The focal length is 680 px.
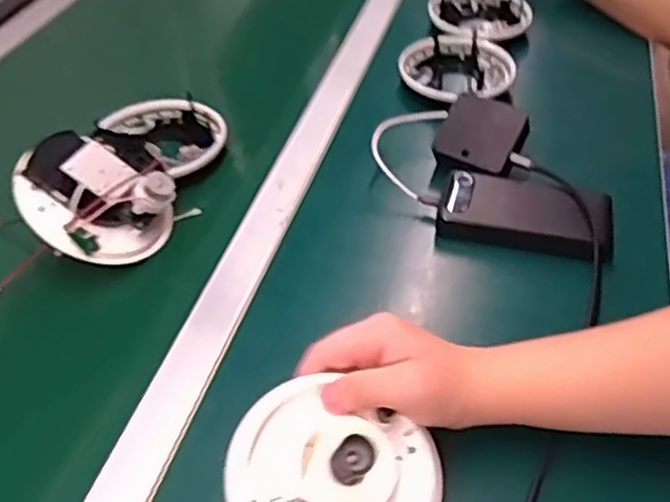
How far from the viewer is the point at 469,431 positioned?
0.443 meters

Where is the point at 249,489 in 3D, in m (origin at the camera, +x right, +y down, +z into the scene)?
(-0.048, 0.137, 0.392)

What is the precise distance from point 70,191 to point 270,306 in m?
0.186

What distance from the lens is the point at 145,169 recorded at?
0.624m

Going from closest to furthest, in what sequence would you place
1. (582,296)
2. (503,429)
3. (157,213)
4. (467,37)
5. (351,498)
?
(351,498), (503,429), (582,296), (157,213), (467,37)

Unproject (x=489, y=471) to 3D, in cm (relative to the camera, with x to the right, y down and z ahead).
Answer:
(10.1, 14.4, 43.1)

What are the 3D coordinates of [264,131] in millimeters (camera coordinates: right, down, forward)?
(-181, -317, 1854)

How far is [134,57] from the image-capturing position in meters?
1.669

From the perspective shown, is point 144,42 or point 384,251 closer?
point 384,251

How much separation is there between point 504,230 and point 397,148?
0.170 m

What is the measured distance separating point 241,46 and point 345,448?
4.883ft

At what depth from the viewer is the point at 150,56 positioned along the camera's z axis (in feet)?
5.518

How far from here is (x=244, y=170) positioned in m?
1.870

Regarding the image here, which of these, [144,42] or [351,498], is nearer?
[351,498]

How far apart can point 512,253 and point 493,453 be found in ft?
0.706

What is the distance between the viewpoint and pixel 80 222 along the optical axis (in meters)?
0.587

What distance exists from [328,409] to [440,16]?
0.634m

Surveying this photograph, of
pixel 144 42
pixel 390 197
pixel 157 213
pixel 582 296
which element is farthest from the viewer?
pixel 144 42

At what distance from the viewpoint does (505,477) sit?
428 millimetres

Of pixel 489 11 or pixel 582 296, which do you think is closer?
pixel 582 296

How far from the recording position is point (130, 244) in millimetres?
603

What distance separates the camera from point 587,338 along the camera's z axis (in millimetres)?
428

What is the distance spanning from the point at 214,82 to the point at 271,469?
1485 mm
